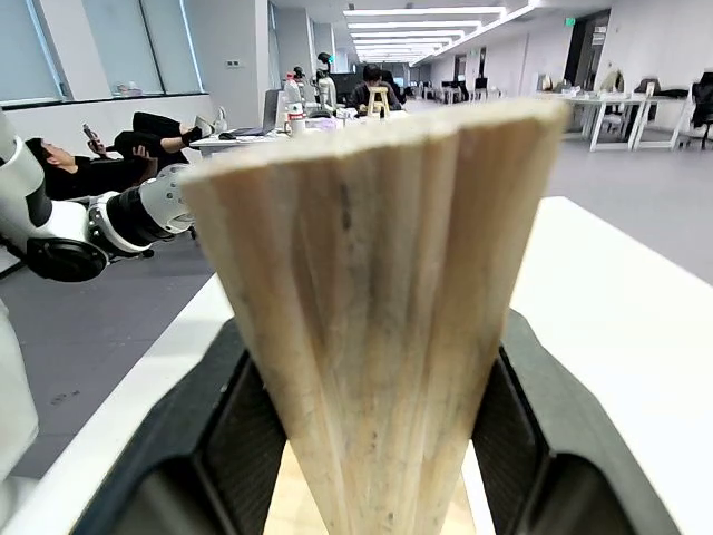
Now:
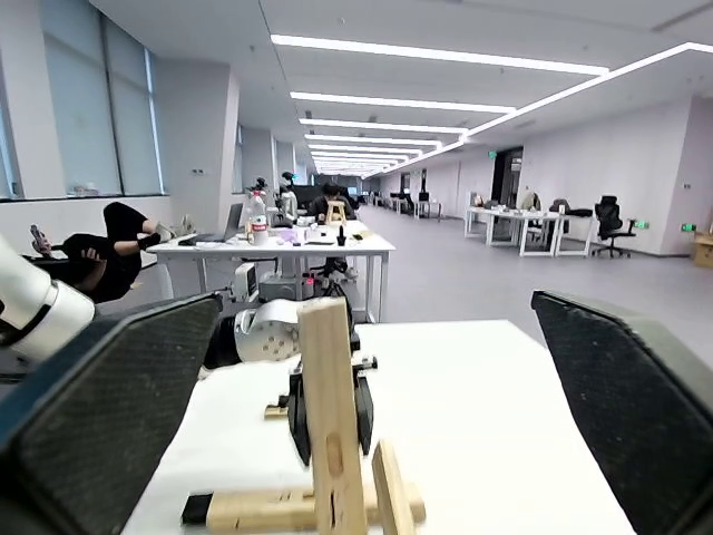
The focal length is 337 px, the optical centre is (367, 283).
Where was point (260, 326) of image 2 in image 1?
moved
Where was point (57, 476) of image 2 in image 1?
on the gripper
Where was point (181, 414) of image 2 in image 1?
on the gripper
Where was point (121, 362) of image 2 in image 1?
on the gripper
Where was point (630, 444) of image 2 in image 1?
on the gripper
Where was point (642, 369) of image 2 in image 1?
on the gripper
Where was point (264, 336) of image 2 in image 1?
moved
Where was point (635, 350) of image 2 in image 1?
on the gripper
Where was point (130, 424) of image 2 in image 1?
on the gripper
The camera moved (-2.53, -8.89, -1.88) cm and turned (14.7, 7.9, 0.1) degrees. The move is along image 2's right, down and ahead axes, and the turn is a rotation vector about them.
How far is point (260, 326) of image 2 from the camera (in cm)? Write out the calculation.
In image 1: it moved, so can't triangulate
Depth by eye: about 35.8 cm
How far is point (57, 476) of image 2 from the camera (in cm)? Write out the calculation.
In image 1: it moves with the camera, so can't triangulate
Depth by eye: about 5.0 cm
